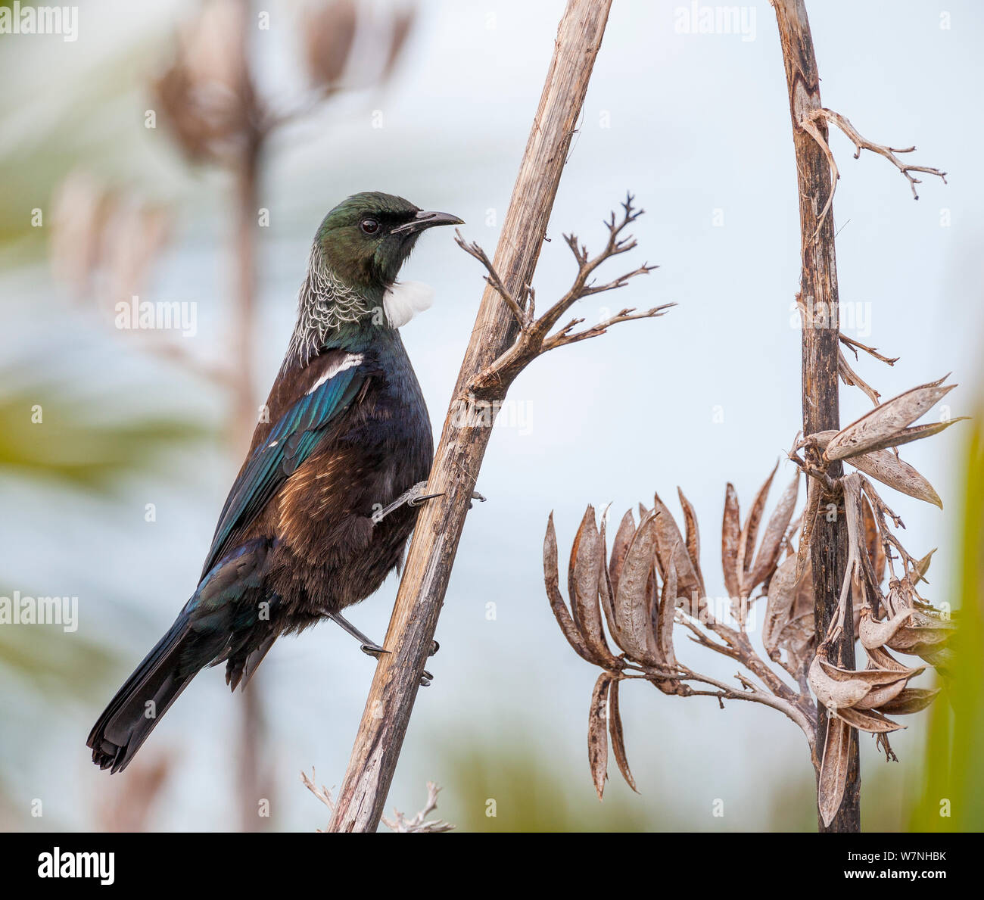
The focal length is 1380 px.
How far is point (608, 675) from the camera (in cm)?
47.3
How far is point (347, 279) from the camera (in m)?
0.710
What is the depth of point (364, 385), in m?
0.660
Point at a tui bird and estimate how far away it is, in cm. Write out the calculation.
Position in the image: (307, 475)
Endpoints: (118, 770), (425, 212)
Span in pixels = sqrt((425 - 118)**2 + (770 - 212)**2) = 637 px
Actual span ~ 30.4 cm
Depth = focal length * actual span / span in pixels = 1380 * 30.4 / 637 = 65.9 cm
